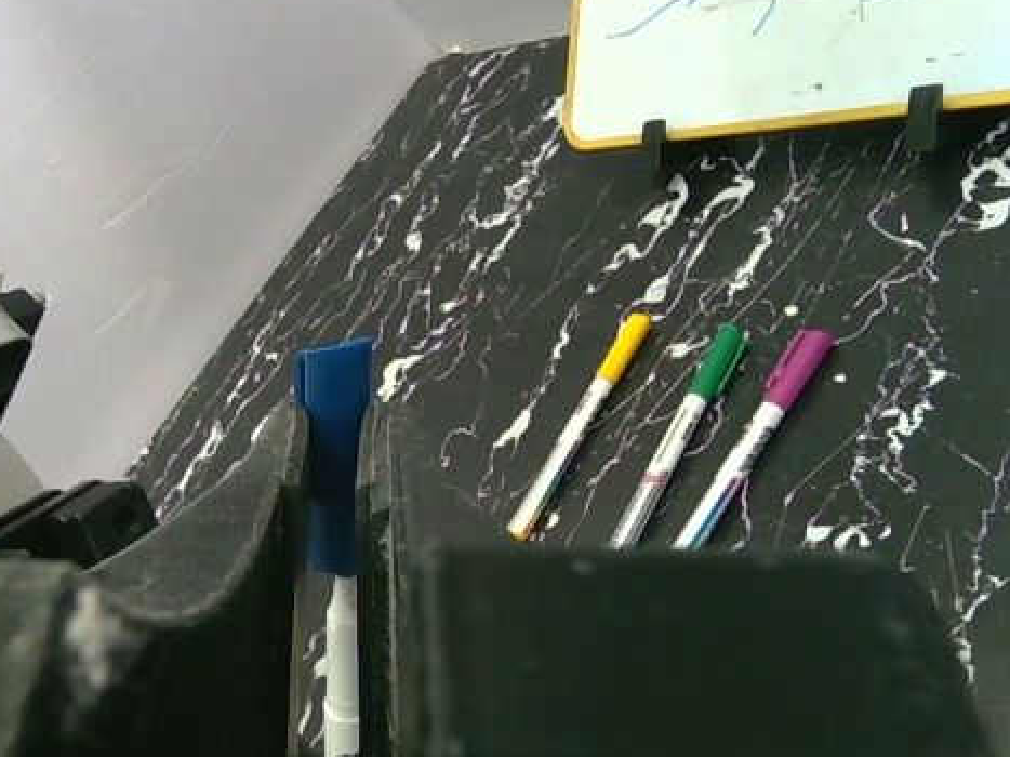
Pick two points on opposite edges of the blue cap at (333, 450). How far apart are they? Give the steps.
True size ≈ 4.0 cm
Edges: (333, 344), (333, 574)
Size in pixels = 574 - 344 = 230 px
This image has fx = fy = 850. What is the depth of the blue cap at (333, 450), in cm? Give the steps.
Distance = focal length · true size / size in pixels = 850 · 4.0 / 230 = 14.8 cm
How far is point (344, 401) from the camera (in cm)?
14.5
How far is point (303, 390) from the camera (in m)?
0.146
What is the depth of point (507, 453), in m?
0.468
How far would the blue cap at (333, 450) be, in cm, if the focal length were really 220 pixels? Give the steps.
Distance = focal length · true size / size in pixels = 220 · 4.0 / 230 = 3.8 cm
